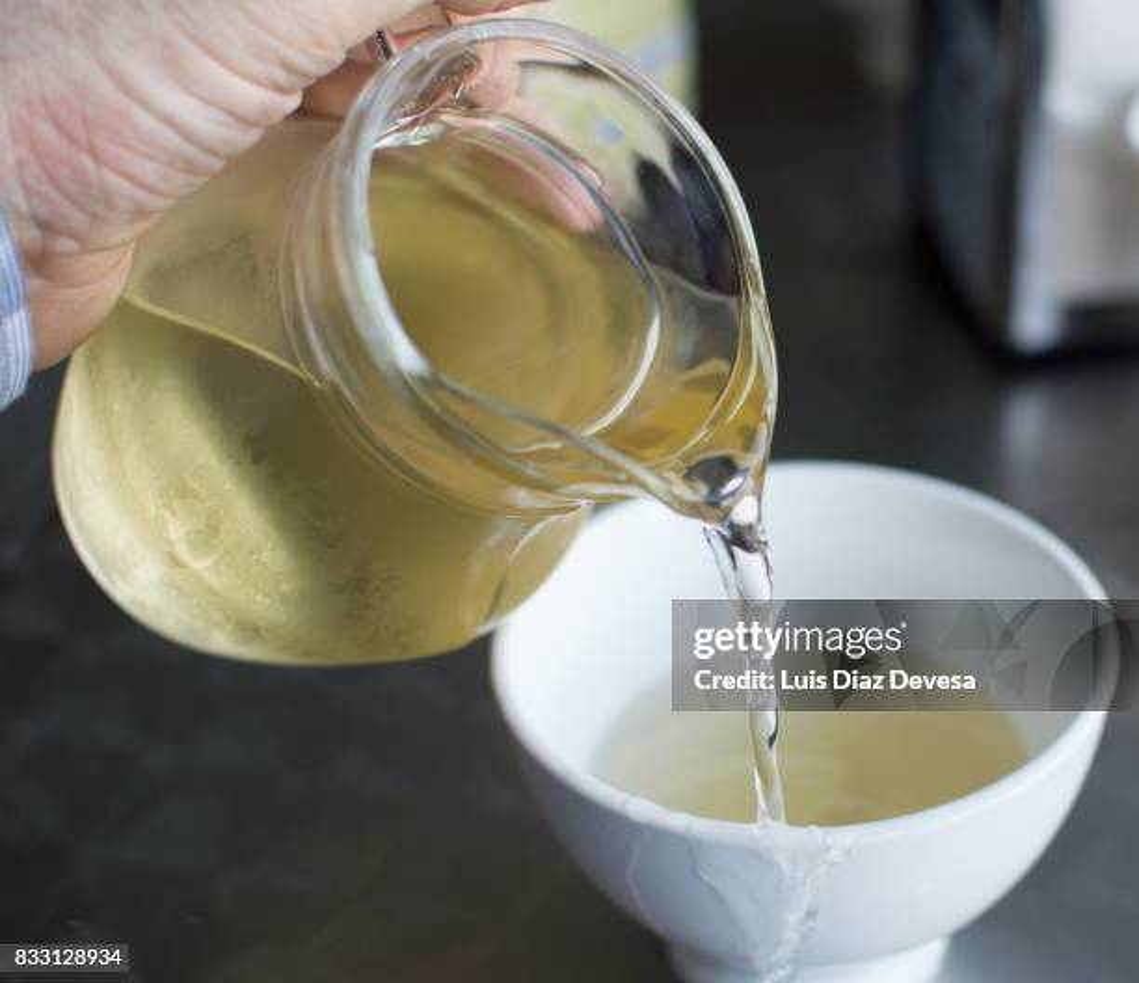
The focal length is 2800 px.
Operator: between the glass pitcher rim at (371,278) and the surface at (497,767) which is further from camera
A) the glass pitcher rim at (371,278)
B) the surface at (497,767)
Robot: B
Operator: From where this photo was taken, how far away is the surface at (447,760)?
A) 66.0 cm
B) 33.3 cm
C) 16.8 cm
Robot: A
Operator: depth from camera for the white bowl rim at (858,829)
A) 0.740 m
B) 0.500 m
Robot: B
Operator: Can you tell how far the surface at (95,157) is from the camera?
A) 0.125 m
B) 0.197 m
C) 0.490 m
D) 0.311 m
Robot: C
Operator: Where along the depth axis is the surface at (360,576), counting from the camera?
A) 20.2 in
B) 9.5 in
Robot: A
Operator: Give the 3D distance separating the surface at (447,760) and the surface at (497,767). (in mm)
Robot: 13 mm
